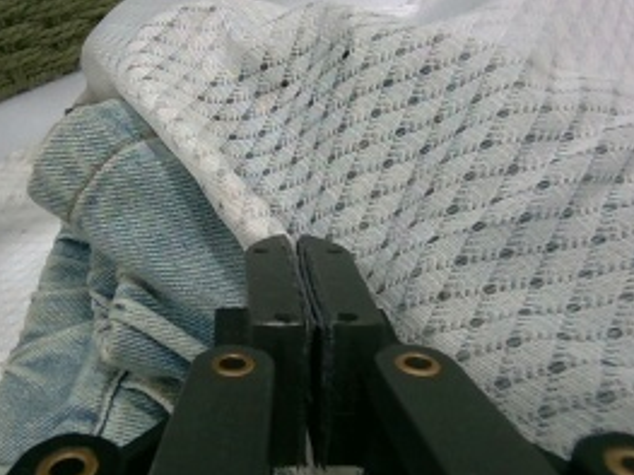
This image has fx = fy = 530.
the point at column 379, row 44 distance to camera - 15.5 cm
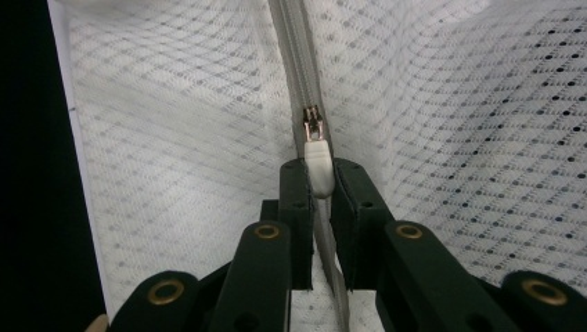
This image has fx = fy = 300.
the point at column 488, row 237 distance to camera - 13.0 cm
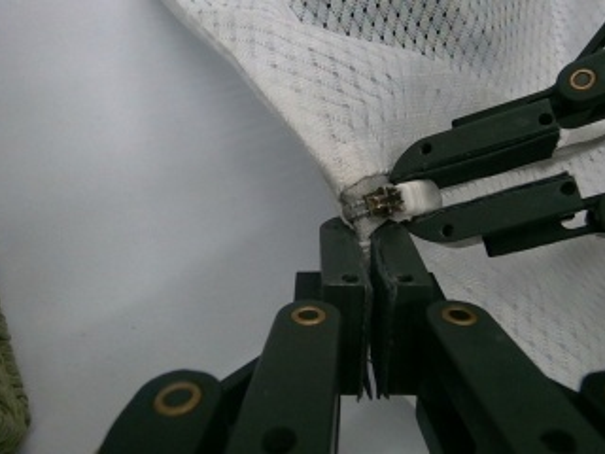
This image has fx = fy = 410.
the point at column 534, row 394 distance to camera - 4.9 cm
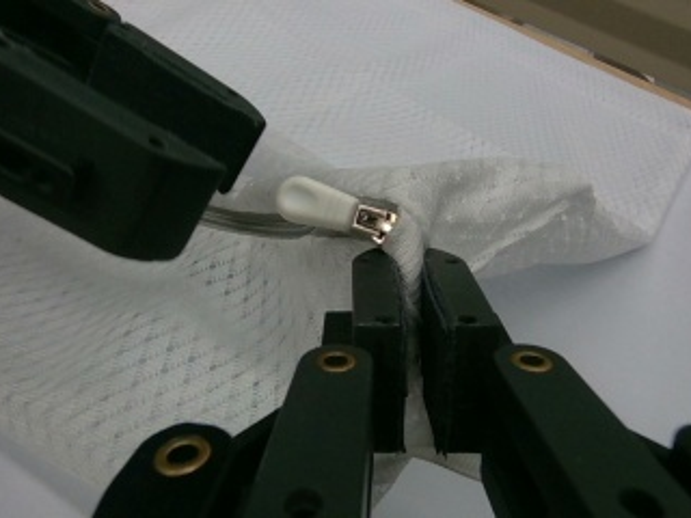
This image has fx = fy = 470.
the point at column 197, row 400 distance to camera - 15.5 cm
